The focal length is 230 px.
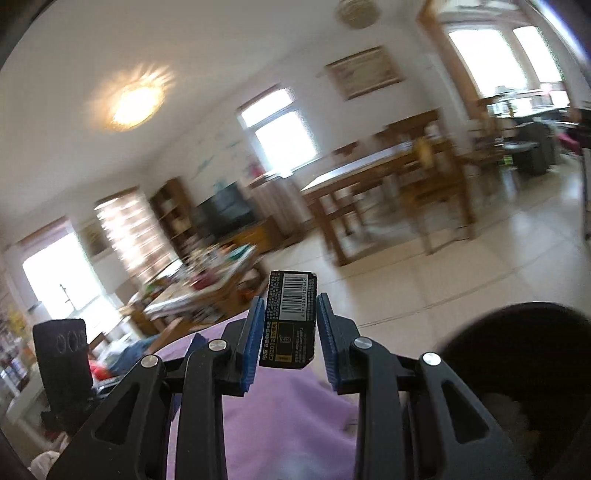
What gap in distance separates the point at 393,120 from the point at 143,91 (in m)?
3.10

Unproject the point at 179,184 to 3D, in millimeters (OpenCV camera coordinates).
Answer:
(-2153, -1215, 3936)

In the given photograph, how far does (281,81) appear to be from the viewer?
277.8 cm

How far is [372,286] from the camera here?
5.140ft

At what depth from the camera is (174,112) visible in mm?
2716

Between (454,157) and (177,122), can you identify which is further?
(177,122)

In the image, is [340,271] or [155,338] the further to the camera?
[340,271]

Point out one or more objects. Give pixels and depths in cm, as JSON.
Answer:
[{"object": "black battery pack wrapper", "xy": [290, 318], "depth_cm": 11.4}, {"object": "cluttered coffee table", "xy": [207, 292], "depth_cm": 184.5}, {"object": "TV", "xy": [225, 211], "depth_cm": 367.5}]

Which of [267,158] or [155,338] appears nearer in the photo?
[155,338]

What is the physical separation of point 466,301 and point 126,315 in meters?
3.85

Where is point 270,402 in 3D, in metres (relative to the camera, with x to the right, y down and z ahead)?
(-0.027, 0.210, 0.259)

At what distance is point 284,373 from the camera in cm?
31.0

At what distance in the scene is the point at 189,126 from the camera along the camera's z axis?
3.42 m

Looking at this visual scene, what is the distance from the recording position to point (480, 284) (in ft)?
3.17

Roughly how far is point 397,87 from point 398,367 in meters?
3.54

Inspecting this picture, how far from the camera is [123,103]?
1.43 meters

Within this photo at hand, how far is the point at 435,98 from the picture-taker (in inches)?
79.83

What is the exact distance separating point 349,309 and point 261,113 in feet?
10.29
